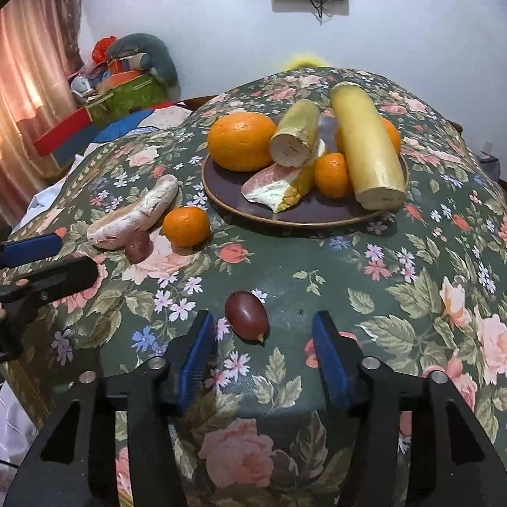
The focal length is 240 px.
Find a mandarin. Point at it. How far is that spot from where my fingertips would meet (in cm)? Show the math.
Where the fingertips would meet: at (263, 325), depth ≈ 12.9 cm
Mandarin: at (185, 226), depth ≈ 15.3 cm
Ahead = object depth − fingertip depth = 15.3 − 12.9 = 2.4 cm
Right of the fingertips ≈ -5.1 cm
Down from the fingertips ≈ -5.8 cm
Straight-line distance = √(ahead² + right² + down²) = √(2.4² + (-5.1)² + (-5.8)²) = 8.1 cm
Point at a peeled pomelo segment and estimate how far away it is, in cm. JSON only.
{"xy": [134, 217], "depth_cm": 16.8}
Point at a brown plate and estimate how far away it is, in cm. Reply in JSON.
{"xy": [229, 195], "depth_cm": 19.3}
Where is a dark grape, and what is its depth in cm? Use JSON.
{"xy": [138, 246], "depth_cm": 15.9}
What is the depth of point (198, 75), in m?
1.21
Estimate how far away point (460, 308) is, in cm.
11.6
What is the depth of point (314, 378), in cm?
10.3
